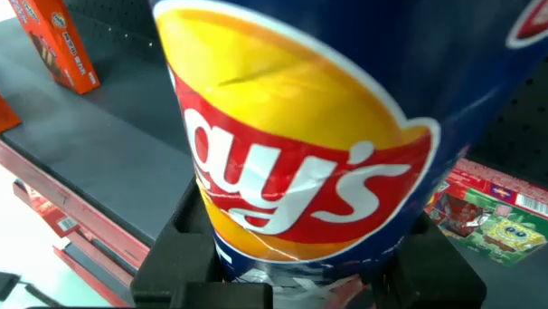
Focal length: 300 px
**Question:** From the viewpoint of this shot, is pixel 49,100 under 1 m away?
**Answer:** yes

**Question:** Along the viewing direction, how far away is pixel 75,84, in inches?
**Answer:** Estimated at 20.8 in.

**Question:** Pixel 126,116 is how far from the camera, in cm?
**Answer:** The camera is 51.8 cm from pixel 126,116.

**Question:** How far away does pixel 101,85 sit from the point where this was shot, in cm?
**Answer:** Looks like 57.2 cm.

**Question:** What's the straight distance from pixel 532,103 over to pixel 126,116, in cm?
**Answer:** About 57.5 cm apart.

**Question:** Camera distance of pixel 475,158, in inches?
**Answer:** I'd say 15.1 in.

